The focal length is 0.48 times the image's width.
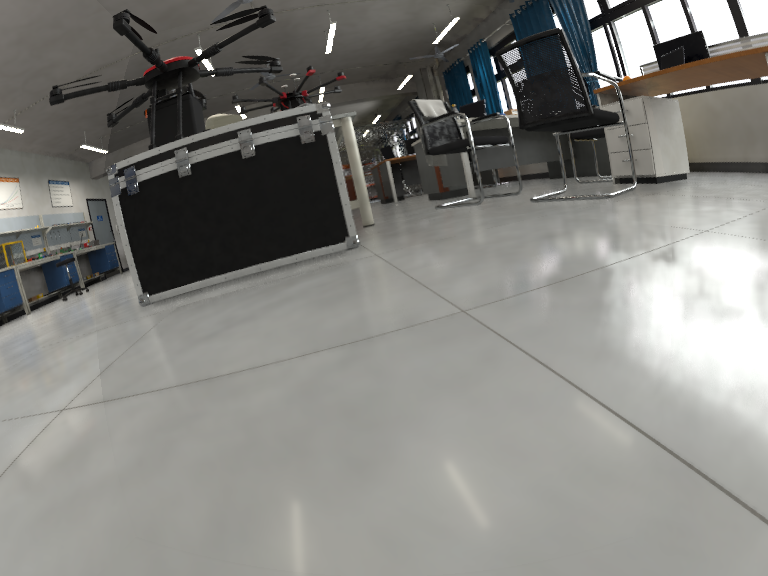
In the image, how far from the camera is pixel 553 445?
0.801ft

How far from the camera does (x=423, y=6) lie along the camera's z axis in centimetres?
462.1

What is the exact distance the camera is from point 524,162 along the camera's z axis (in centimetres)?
397.7

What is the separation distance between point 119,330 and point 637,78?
10.151 ft

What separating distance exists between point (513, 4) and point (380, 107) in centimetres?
747.3

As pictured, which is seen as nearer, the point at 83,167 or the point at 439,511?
the point at 439,511

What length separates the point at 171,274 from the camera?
1.371m

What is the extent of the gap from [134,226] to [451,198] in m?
3.363

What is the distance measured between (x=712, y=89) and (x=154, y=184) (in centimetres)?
446.3

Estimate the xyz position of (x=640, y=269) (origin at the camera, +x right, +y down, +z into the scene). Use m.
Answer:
(0.466, -0.034, 0.555)

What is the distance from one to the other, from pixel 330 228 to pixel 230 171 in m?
0.482

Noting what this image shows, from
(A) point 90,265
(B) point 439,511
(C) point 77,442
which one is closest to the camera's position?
(B) point 439,511

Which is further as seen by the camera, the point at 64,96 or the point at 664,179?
the point at 664,179

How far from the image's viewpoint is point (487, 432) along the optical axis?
28.2 cm

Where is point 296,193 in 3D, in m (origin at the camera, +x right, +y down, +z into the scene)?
(-0.356, -0.384, 1.433)

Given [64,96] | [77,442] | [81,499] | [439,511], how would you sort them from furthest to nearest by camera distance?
[64,96] → [77,442] → [81,499] → [439,511]

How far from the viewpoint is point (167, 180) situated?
4.234ft

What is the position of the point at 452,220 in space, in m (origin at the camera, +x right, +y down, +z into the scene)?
(0.349, -0.344, 1.830)

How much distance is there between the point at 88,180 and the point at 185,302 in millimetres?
9455

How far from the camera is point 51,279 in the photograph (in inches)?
193.17

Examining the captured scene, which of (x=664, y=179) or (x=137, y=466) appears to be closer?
(x=137, y=466)

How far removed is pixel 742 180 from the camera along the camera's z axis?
1571 mm

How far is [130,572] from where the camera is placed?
16.7 cm
